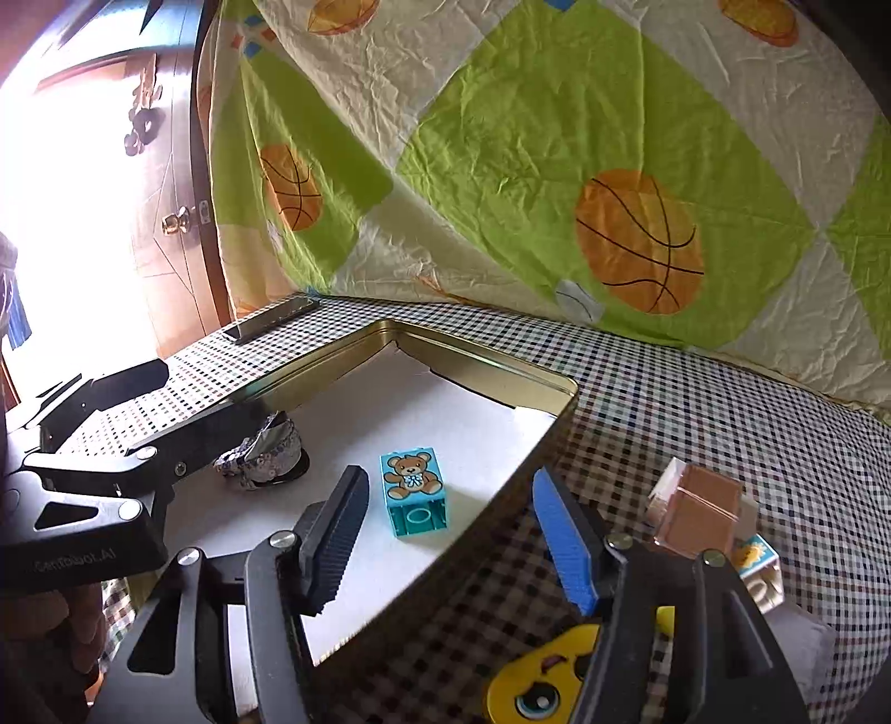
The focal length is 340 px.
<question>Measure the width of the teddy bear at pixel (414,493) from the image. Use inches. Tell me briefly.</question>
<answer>The real-world width of the teddy bear at pixel (414,493) is close to 1.2 inches.</answer>
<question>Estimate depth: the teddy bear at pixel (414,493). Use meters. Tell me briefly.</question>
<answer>The teddy bear at pixel (414,493) sits 0.166 meters from the camera.</answer>
